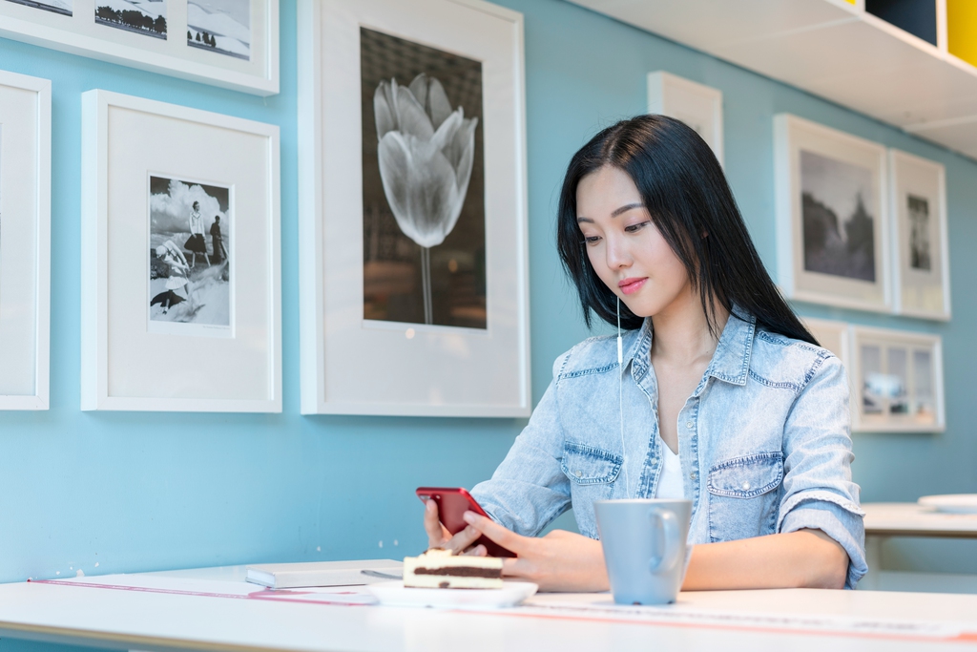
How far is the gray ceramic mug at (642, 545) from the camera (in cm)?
89.6
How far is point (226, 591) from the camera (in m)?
1.149
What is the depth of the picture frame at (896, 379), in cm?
311.7
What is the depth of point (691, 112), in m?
2.500
